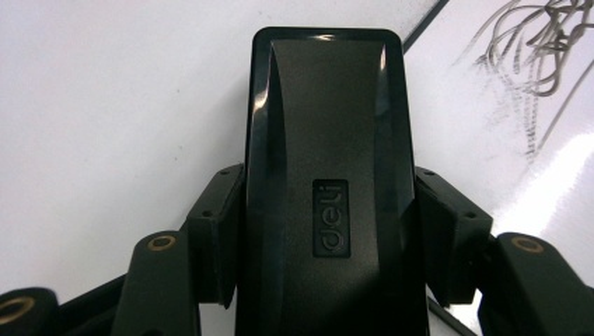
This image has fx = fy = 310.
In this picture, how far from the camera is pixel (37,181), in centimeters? I'd say 14.3 cm.
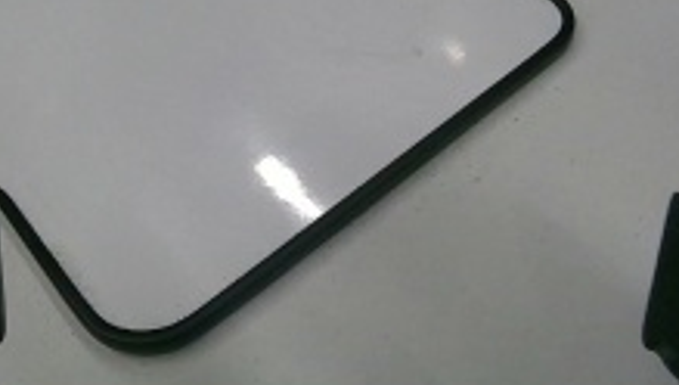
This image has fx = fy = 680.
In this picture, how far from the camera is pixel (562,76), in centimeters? I'd say 19.3 cm.
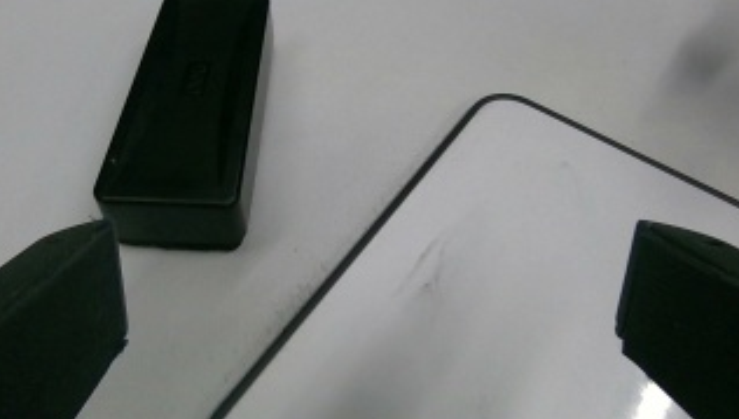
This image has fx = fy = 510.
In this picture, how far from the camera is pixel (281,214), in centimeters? I'd say 20.3 cm.
